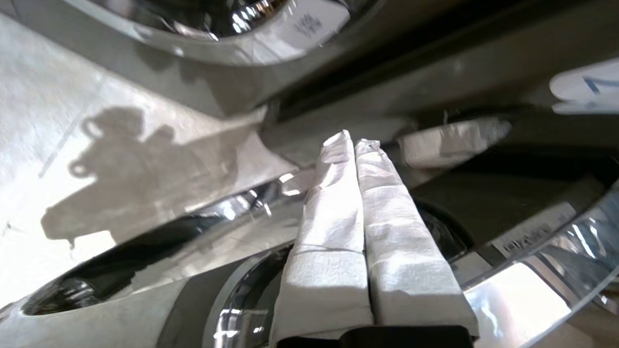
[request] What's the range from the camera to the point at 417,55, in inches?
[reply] 17.6 inches
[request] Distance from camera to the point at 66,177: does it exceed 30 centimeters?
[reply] Yes
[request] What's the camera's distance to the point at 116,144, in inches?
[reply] 31.6 inches
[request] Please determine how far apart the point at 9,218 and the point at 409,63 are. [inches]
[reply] 30.1 inches
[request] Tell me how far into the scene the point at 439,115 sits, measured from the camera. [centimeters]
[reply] 49.9 centimeters
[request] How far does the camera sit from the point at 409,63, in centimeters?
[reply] 45.9 centimeters
